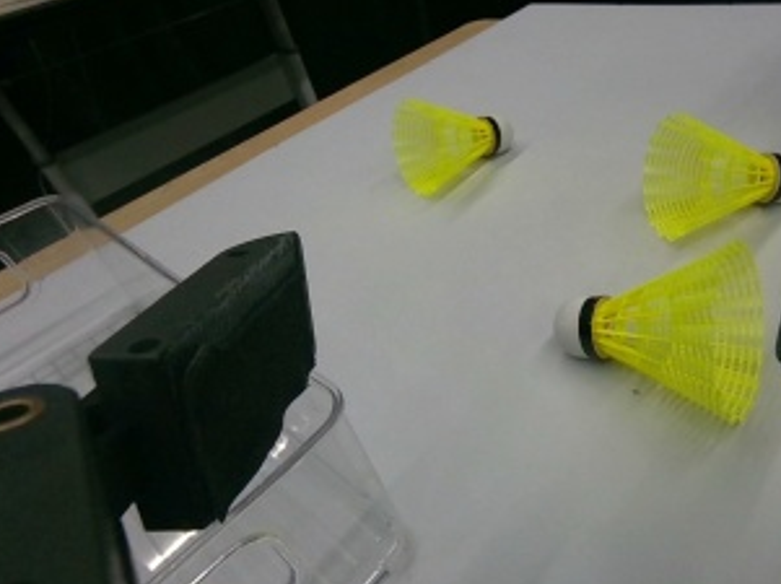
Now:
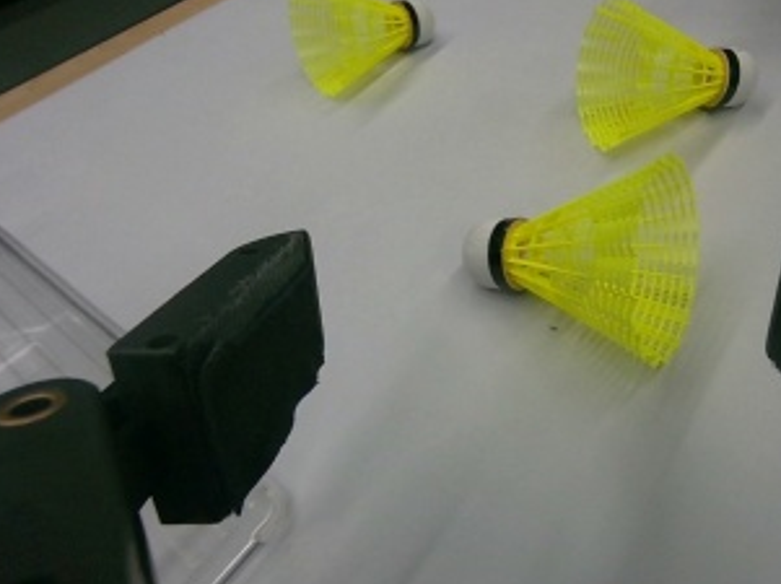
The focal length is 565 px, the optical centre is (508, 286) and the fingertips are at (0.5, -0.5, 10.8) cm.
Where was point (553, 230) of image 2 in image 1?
[636, 305]
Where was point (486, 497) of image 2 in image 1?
[585, 536]
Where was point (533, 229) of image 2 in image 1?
[618, 304]
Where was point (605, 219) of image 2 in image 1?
[681, 294]
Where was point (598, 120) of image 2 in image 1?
[663, 214]
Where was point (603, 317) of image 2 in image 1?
[685, 377]
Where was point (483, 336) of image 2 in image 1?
[573, 398]
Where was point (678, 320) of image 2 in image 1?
[749, 385]
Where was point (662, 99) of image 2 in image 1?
[721, 196]
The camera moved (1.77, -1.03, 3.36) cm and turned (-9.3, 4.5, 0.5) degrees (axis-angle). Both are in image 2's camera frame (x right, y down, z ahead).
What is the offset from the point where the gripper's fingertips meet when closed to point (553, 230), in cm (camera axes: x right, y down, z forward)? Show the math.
Match in image 1: (636, 305)
Lens distortion: small
With the camera's turn undone = (636, 305) rotated by (9.3, -4.5, -0.5) degrees = (591, 212)
Parallax in x = 591 − 553 = 38 px
Pixels from centre = 591 − 508 = 83 px
Depth = (focal length × move right − pixels from centre × move ahead) / parallax = (565 × 1.77 − 83 × 3.36) / 38 = (1000.05 − 278.88) / 38 = 721.17 / 38 = 19.0 cm
Right of the camera = (x − centre x) × depth / focal length = (553 − 508) × 19.0 / 565 = 1.5 cm
Down from the camera = (y − centre y) × depth / focal length = (230 − 286) × 19.0 / 565 = -1.9 cm
Offset = (right, down, depth) − fingertips = (1.5, -1.9, 19.0) − (0.5, -0.5, 10.8) = (1.0, -1.4, 8.2) cm
Between the fingers? no
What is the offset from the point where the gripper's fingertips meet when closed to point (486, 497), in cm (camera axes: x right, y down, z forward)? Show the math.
Match in image 1: (585, 536)
Lens distortion: small
With the camera's turn undone = (585, 536) rotated by (9.3, -4.5, -0.5) degrees = (539, 431)
Parallax in y = 431 − 497 = -66 px
Pixels from centre = 431 − 286 = 145 px
Depth = (focal length × move down − pixels from centre × move ahead) / parallax = (565 × (-1.03) − 145 × 3.36) / (-66) = (-581.95 − 487.2) / (-66) = -1069.15 / (-66) = 16.2 cm
Right of the camera = (x − centre x) × depth / focal length = (486 − 508) × 16.2 / 565 = -0.6 cm
Down from the camera = (y − centre y) × depth / focal length = (497 − 286) × 16.2 / 565 = 6.0 cm
Offset = (right, down, depth) − fingertips = (-0.6, 6.0, 16.2) − (0.5, -0.5, 10.8) = (-1.1, 6.5, 5.4) cm
Between the fingers? no
